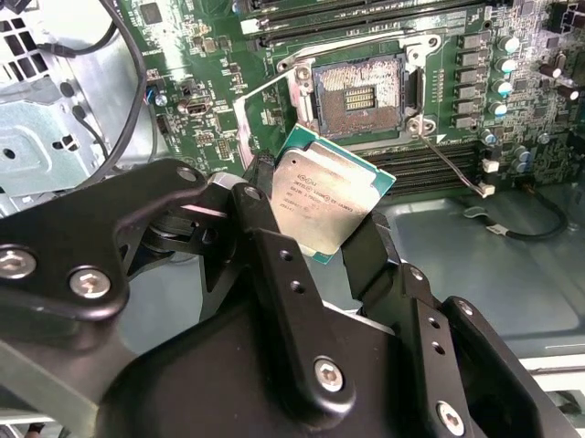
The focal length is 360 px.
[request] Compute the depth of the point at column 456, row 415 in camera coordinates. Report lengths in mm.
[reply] Relative to the camera, the point at column 456, row 415 sits at a depth of 71 mm.
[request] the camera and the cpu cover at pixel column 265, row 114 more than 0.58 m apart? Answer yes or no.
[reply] no
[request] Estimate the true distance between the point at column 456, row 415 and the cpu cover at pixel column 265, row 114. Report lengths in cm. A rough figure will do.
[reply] The point at column 456, row 415 and the cpu cover at pixel column 265, row 114 sit about 22 cm from each other.
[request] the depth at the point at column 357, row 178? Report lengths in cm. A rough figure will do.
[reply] The distance between the lens and the point at column 357, row 178 is 14 cm.
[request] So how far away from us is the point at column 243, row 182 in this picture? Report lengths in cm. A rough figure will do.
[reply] The z-distance from the camera to the point at column 243, row 182 is 12 cm.
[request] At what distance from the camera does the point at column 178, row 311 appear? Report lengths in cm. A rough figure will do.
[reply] The distance between the lens and the point at column 178, row 311 is 24 cm.
